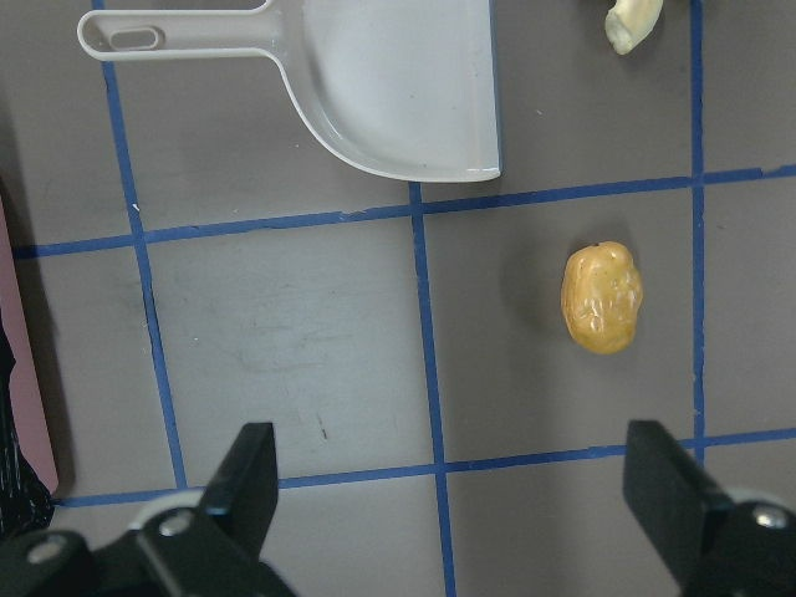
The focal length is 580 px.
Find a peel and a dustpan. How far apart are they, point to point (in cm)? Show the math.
Peel: at (633, 23), depth ~ 44.0 cm
Dustpan: at (398, 101), depth ~ 47.3 cm
Difference in the image plane ~ 18.5 cm
Depth difference = 47.3 - 44.0 = 3.3 cm
Total distance = sqrt(difference in the image plane**2 + depth difference**2) = sqrt(18.5**2 + 3.3**2) = 18.8 cm
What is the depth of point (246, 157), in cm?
48.3
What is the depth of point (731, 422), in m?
0.526
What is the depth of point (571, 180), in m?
0.487
